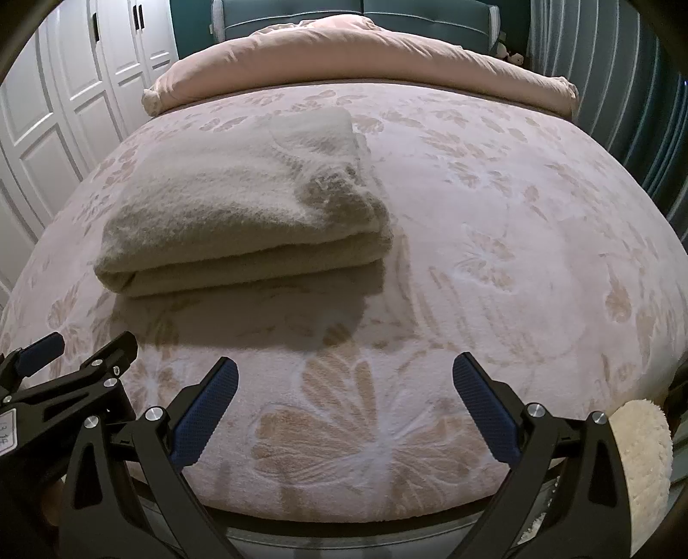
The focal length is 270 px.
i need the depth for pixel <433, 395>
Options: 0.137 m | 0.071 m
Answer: 0.137 m
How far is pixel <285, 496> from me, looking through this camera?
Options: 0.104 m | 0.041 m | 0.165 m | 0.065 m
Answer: 0.104 m
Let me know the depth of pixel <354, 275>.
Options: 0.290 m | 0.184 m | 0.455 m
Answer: 0.184 m
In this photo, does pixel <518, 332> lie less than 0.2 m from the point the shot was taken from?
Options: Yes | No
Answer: Yes
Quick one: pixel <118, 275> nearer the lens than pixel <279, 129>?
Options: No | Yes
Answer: Yes
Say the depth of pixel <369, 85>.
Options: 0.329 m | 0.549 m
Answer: 0.549 m
